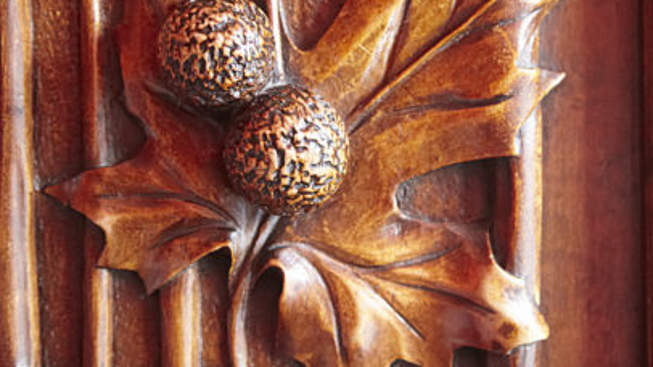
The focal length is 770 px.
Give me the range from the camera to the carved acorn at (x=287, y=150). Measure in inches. Somewhere near 6.8 in.
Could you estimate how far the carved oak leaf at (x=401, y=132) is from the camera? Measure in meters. Close to 0.193 m.
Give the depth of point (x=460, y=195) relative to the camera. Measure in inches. 7.8 in.
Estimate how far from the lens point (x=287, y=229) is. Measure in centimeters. Approximately 19.5 cm.
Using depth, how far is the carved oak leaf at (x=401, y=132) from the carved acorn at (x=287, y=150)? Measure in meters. Around 0.032 m, point to point.
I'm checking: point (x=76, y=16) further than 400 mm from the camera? nope
